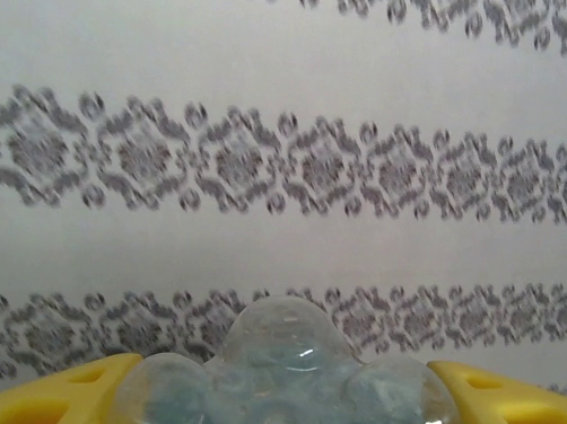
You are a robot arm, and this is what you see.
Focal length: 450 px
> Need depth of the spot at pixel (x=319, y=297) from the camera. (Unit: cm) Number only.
35.6
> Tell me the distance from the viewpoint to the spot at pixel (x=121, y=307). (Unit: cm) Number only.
31.2
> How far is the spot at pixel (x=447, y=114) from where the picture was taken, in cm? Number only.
32.3
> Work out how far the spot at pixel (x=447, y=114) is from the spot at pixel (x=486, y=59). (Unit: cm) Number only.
4.5
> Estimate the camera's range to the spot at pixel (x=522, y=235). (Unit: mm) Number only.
390
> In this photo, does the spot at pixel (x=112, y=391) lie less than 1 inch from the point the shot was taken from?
nope
